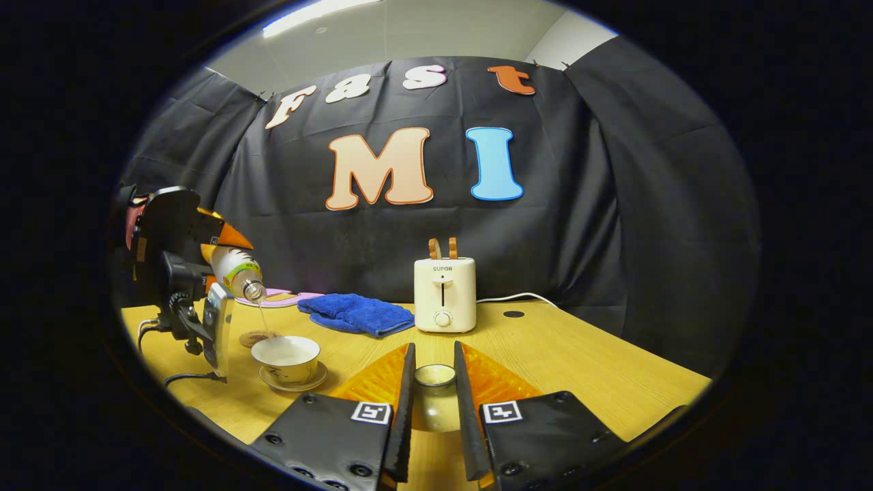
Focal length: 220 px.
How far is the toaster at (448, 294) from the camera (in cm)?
46.2
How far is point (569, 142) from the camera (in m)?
0.60
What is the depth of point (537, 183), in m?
0.63
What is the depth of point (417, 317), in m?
0.46
